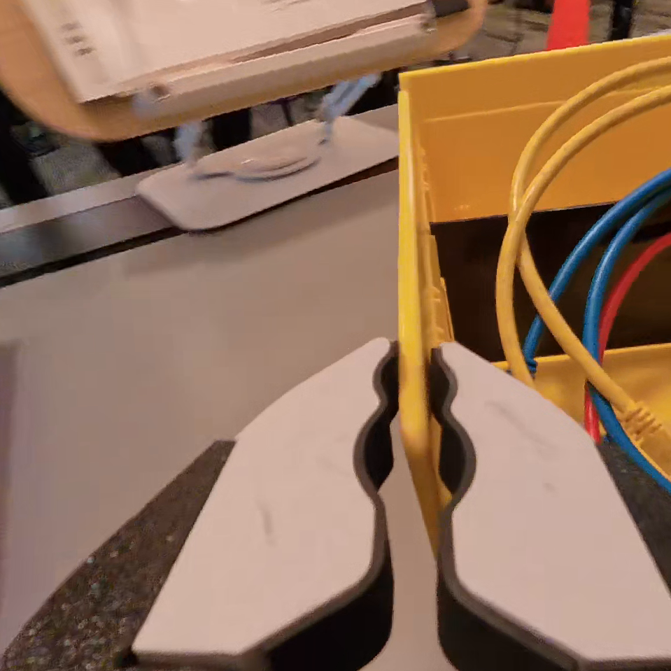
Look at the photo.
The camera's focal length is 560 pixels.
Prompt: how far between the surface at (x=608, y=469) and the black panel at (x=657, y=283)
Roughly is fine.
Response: about 18 centimeters

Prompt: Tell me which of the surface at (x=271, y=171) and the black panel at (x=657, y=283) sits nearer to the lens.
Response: the black panel at (x=657, y=283)

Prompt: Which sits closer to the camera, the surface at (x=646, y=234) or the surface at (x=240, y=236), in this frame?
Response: the surface at (x=646, y=234)

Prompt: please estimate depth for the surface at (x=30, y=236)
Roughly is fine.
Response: about 53 centimeters

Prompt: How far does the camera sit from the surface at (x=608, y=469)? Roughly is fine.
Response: about 8 centimeters

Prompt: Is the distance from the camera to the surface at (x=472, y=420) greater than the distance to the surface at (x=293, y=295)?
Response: no

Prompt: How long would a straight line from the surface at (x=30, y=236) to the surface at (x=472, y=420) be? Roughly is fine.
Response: about 52 centimeters

